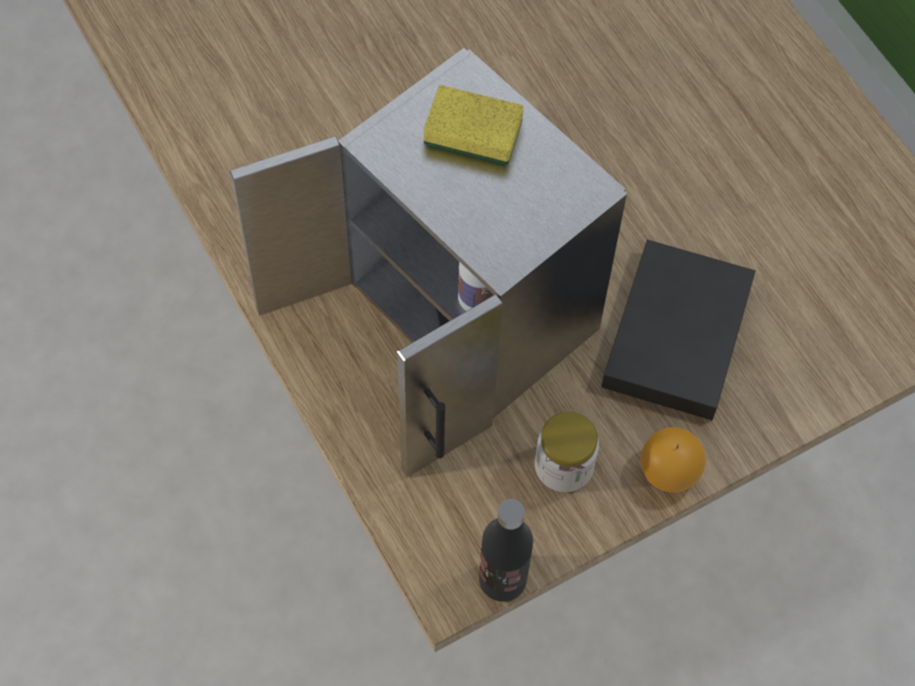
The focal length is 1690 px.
How far from the camera would you say the bottle at (505, 553) is?
I'd say 1.95 m.

Give the depth of the box at (679, 329) relative to the camera.
Around 2.22 m.

Is it the case that point (296, 261) lies farther from the camera than point (214, 398)?
no

Distance from the box at (679, 329) to the jar at (566, 452)?
Close to 0.26 m.

What is the Euclidean distance between the bottle at (505, 553) and the sponge at (473, 124)?
Straight line: 0.50 m.

Check: the sponge at (473, 124) nearer than 3 m to camera?
yes

does point (716, 510) sit further than 2 m away from the lens
yes

